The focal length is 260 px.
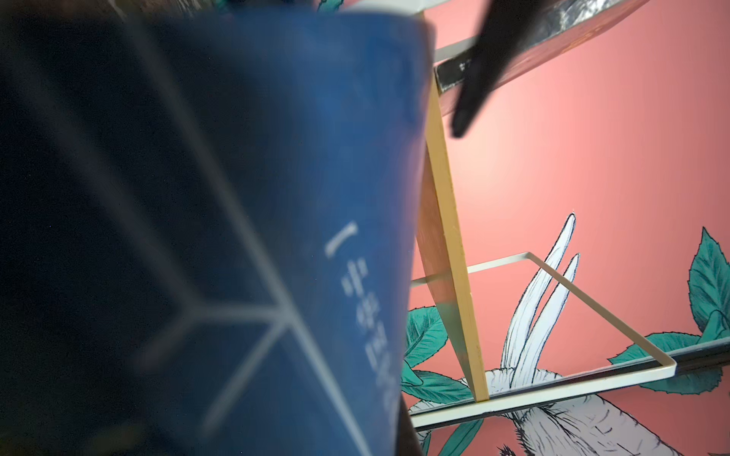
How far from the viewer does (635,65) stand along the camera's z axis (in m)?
0.448

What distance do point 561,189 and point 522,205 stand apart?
79 millimetres

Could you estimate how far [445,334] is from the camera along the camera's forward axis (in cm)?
63.5

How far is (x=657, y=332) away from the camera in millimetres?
631

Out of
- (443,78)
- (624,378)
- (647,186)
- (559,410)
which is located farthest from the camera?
(559,410)

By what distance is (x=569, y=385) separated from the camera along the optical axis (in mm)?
221

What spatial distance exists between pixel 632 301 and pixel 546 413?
1.076 feet

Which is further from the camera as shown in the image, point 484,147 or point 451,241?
point 484,147

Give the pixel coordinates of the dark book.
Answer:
[319, 175]

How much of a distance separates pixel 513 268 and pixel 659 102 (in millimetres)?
376

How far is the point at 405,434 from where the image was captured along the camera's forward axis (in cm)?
6.3

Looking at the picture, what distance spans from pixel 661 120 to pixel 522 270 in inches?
13.87

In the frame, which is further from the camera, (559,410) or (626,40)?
(559,410)

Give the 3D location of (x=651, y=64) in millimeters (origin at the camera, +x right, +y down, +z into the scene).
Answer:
(508, -282, 449)

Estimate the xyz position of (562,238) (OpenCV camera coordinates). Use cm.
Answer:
(43.6, 0.4, 55.7)

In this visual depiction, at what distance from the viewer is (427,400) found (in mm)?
705

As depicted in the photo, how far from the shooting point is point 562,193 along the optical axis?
0.523 m

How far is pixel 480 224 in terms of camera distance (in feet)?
1.779
